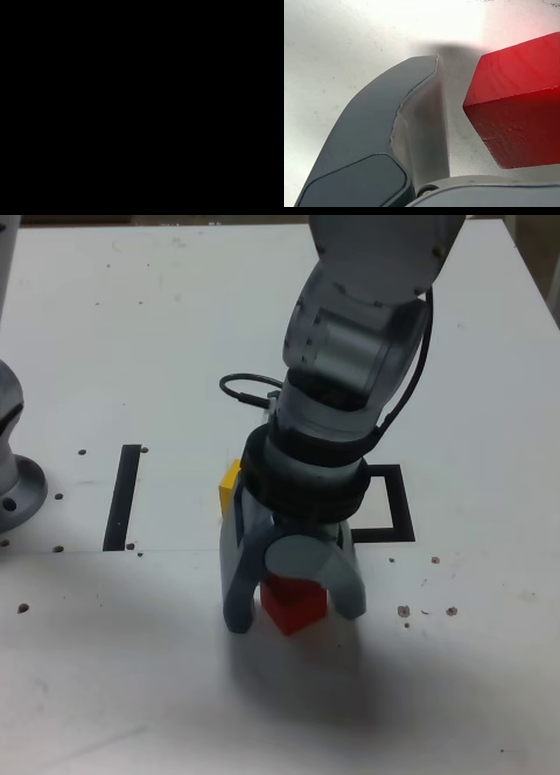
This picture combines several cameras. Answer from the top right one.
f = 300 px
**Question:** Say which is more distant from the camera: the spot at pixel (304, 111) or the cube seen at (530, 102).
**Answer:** The spot at pixel (304, 111).

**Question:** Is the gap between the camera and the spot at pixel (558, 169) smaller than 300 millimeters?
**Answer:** yes

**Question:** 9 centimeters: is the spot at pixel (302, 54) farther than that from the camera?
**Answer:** yes

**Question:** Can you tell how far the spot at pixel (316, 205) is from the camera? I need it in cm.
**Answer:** 6.9 centimeters.

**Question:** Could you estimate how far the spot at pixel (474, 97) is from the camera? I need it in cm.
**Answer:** It's roughly 11.8 centimeters from the lens.

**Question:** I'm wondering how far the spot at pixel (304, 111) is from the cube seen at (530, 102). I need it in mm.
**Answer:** Around 184 millimeters, point to point.

